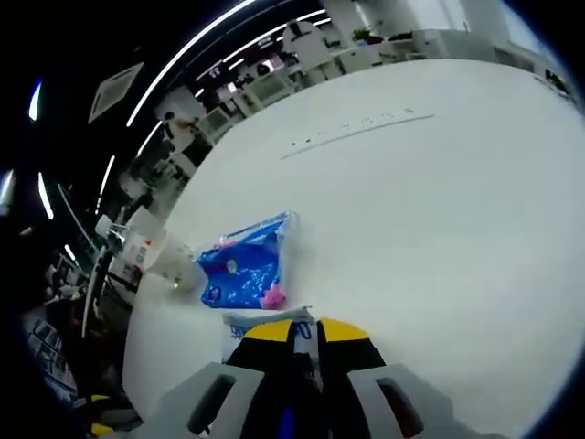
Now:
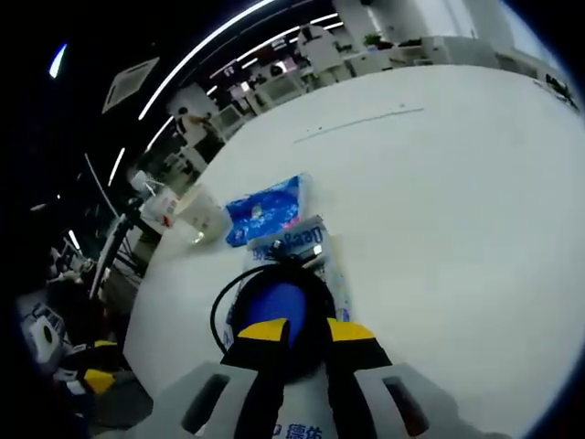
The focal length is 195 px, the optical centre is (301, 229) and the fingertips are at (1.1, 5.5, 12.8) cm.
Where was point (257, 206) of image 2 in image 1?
[232, 260]
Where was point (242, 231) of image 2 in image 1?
[218, 290]
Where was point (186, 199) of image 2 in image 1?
[156, 247]
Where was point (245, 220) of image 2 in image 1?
[220, 276]
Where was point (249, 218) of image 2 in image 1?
[224, 273]
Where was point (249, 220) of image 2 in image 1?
[224, 276]
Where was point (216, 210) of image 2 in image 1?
[187, 262]
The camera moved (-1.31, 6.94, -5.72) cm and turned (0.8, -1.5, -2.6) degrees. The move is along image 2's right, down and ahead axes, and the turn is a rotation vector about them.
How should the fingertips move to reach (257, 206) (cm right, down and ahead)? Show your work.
In image 1: (232, 260)
Lens distortion: small
Without the rotation = (232, 260) rotated by (-0.8, 1.5, 2.6) degrees = (236, 259)
Parallax in y = 259 - 206 = 53 px
Pixels from centre = 259 - 229 = 30 px
Depth = (focal length * move down - pixels from centre * move ahead) / parallax = (195 * 6.94 - 30 * (-5.72)) / 53 = (1353.3 - (-171.6)) / 53 = 1524.9 / 53 = 28.8 cm
Right of the camera: about -6.7 cm
Down from the camera: about -3.5 cm
From the fingertips = (right, down, depth) - fingertips = (-6.7, -3.5, 28.8) - (1.1, 5.5, 12.8) = (-7.8, -9.0, 16.0) cm
If I closed now, would that point be between the fingertips? no
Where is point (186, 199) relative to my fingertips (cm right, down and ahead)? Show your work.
In image 1: (156, 247)
Lens distortion: too large to triangulate
Depth: about 27.5 cm
Right of the camera: about -18.7 cm
Down from the camera: about -4.9 cm
From the fingertips = (right, down, depth) - fingertips = (-18.7, -4.9, 27.5) - (1.1, 5.5, 12.8) = (-19.8, -10.4, 14.7) cm
If I closed now, would that point be between the fingertips? no
